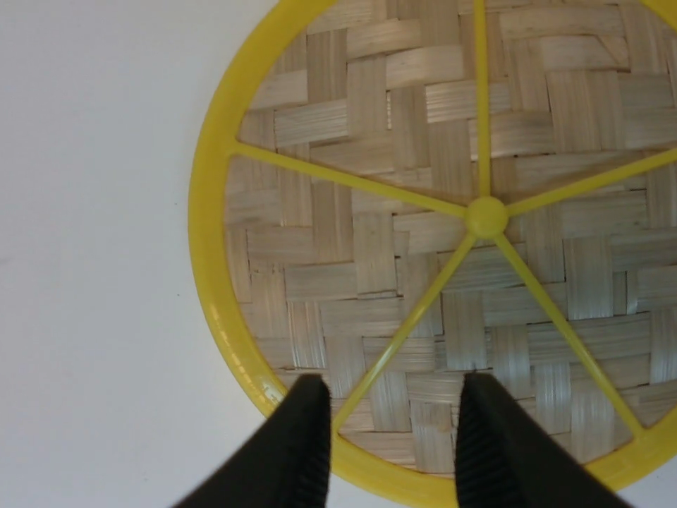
The depth of pixel x=260, y=402 is 24.3 centimeters.
Between pixel x=592, y=432 and pixel x=282, y=451, the greater distance from the camera belongs to pixel x=592, y=432.
The Euclidean distance from pixel x=592, y=432 to pixel x=282, y=451 measures 17.1 centimeters.
In camera coordinates, pixel x=657, y=480 has a depth of 23.6 centimeters.
